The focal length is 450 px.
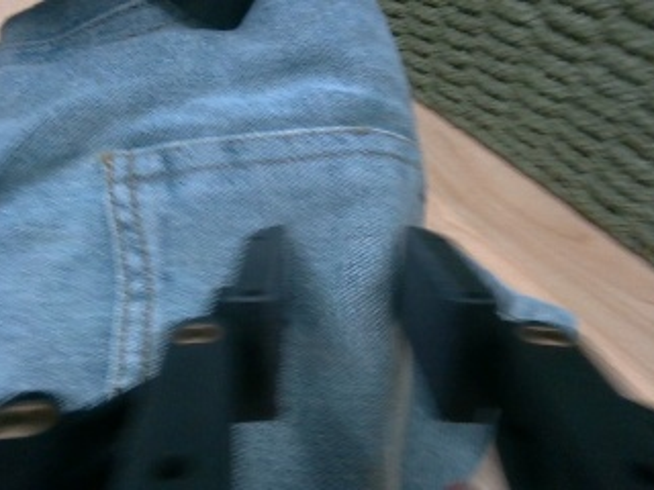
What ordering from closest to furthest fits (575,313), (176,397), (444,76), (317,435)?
(176,397), (317,435), (575,313), (444,76)

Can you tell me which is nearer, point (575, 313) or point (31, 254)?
point (31, 254)

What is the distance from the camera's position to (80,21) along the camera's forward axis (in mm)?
170

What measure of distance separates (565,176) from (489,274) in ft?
0.21

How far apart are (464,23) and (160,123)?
161mm

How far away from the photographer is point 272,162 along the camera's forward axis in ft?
0.45

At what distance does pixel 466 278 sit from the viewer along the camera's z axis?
0.09 metres

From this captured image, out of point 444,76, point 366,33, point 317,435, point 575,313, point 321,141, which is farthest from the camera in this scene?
point 444,76

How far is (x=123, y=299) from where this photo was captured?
0.445ft

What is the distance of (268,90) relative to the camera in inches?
5.96

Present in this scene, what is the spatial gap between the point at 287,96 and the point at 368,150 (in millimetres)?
36

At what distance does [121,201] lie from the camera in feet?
0.49

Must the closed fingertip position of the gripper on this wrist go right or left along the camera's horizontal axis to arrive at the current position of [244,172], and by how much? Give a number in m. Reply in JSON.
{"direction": "left", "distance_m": 0.028}

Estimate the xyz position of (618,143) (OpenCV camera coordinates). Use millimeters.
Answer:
(123, -43, 195)

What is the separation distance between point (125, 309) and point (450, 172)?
0.18 meters

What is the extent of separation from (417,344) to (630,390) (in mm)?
128

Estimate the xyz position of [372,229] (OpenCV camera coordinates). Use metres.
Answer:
(0.012, -0.004, 0.119)

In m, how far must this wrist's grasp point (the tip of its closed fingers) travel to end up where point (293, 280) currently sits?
0.01

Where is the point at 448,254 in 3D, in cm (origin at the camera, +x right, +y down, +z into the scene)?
(2.5, 0.2, 9.5)

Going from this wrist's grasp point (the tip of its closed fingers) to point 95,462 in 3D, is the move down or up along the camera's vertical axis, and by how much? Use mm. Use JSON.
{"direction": "down", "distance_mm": 24}

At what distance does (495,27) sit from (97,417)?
22.8 cm

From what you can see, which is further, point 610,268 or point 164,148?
point 610,268

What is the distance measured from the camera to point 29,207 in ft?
0.51

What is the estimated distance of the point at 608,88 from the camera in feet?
0.61

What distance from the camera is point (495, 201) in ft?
0.76

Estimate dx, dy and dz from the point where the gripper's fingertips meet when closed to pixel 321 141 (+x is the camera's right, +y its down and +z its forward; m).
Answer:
(-0.004, -0.038, 0.021)
